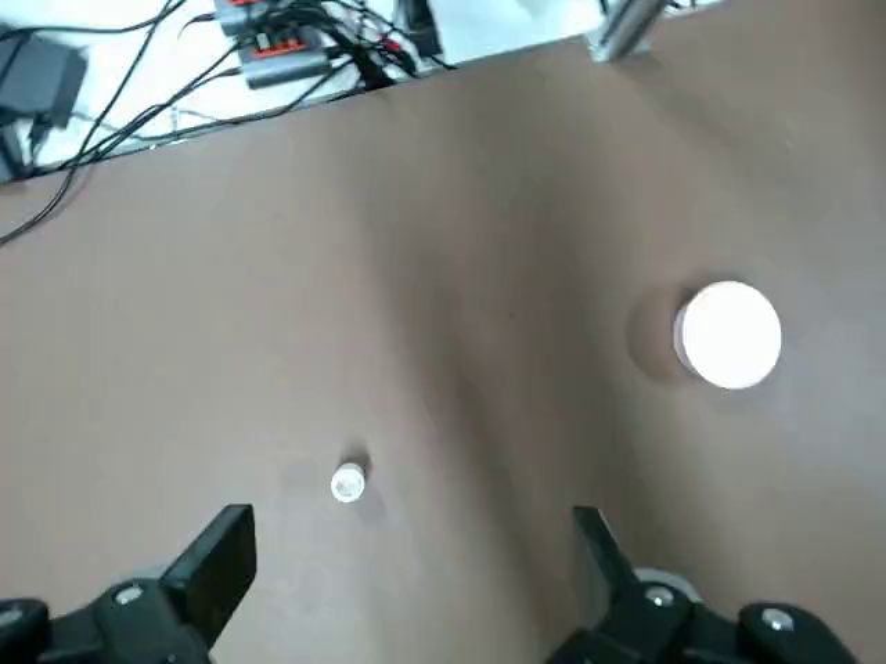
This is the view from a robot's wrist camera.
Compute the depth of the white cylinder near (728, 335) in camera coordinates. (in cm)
Maybe 60.4cm.
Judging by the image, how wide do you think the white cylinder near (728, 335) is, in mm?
Just about 122mm.
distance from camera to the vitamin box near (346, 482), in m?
Its depth is about 0.549m.
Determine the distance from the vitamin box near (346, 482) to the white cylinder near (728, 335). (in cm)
About 45.1cm apart.
